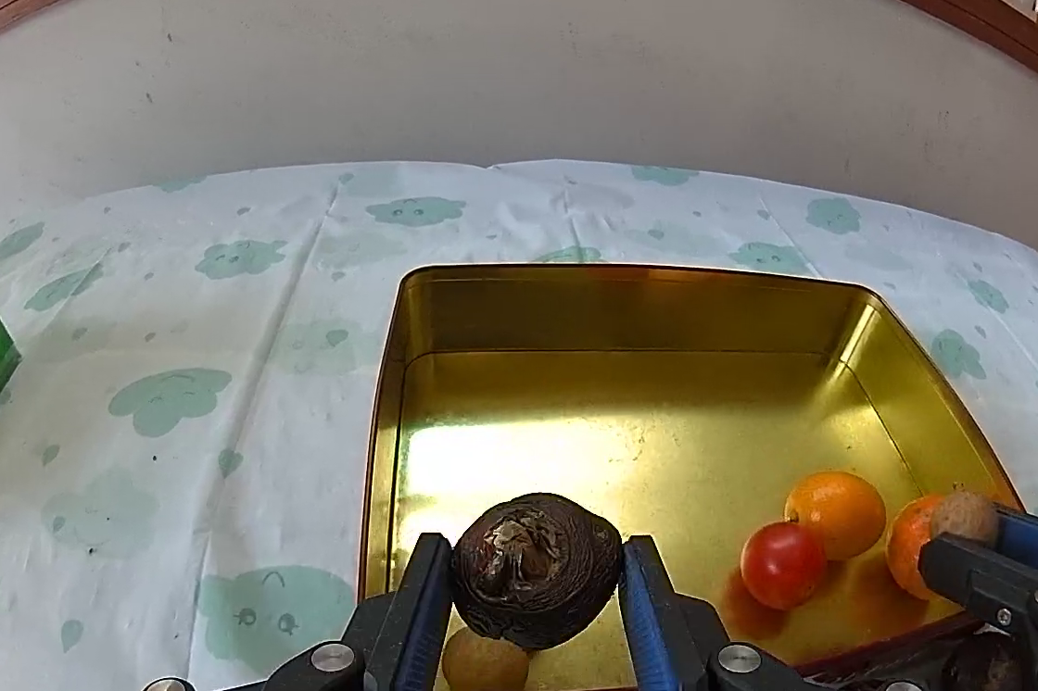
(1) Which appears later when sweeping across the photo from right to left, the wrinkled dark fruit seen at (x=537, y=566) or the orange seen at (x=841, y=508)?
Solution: the wrinkled dark fruit
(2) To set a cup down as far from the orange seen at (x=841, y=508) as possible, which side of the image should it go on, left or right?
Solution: left
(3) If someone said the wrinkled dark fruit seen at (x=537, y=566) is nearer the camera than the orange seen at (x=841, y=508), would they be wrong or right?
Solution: right
